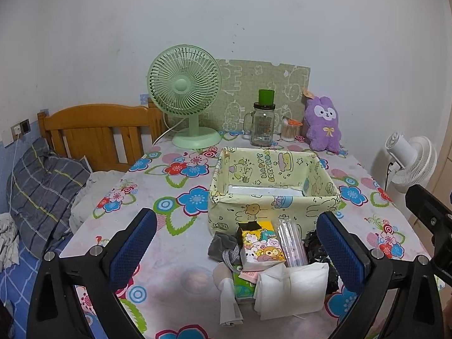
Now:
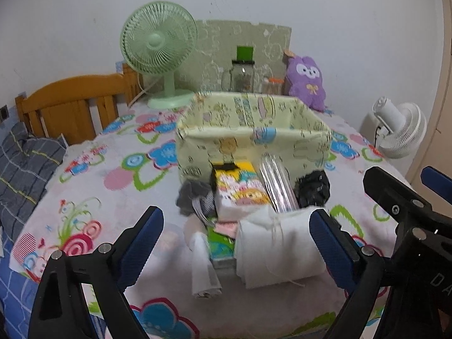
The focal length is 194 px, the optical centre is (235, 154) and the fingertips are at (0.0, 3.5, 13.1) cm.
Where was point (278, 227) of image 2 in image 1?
[288, 279]
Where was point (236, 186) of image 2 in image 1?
[258, 244]
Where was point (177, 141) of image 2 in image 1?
[210, 203]
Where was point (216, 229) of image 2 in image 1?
[240, 275]
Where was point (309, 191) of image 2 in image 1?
[316, 245]
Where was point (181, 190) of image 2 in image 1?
[213, 243]
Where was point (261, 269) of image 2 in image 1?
[274, 308]
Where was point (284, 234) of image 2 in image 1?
[292, 284]
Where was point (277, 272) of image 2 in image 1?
[285, 309]
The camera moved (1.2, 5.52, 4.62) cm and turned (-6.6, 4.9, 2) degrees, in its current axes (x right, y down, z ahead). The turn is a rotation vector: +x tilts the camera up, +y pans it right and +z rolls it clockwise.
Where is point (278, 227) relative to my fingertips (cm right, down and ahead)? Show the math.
Match in image 1: (288, 279)
Lens distortion: too large to triangulate
Estimated depth ≈ 14.6 cm
Right of the camera ≈ 3.5 cm
Down from the camera ≈ 5.9 cm
From the fingertips = (right, down, depth) - fingertips = (3.5, 5.9, 14.6) - (0.0, 3.5, 13.1) = (3.5, 2.4, 1.5) cm
Between the fingers? no
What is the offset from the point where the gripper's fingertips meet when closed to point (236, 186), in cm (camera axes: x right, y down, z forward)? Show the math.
Match in image 1: (258, 244)
Lens distortion: too large to triangulate
Estimated depth ≈ 19.4 cm
Right of the camera = (x - centre x) * depth / focal length = (236 - 235) * 19.4 / 194 = 0.1 cm
Down from the camera = (y - centre y) * depth / focal length = (186 - 154) * 19.4 / 194 = 3.2 cm
From the fingertips = (right, down, depth) - fingertips = (0.1, 3.2, 19.4) - (0.0, 3.5, 13.1) = (0.1, -0.3, 6.3) cm
Between the fingers? no
